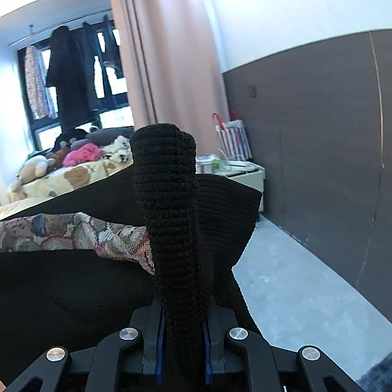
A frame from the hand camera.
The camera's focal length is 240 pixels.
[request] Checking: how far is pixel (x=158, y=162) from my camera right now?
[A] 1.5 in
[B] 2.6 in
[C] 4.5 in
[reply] B
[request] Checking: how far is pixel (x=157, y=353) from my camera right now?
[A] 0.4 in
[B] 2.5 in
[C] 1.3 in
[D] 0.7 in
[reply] B
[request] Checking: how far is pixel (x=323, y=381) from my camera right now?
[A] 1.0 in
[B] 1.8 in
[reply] B
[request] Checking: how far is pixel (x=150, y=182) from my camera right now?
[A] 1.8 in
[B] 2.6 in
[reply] B
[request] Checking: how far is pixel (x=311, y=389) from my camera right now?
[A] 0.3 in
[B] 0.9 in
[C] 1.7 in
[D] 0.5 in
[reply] C
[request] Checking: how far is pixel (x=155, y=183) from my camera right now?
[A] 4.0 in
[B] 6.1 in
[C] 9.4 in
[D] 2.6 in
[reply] D
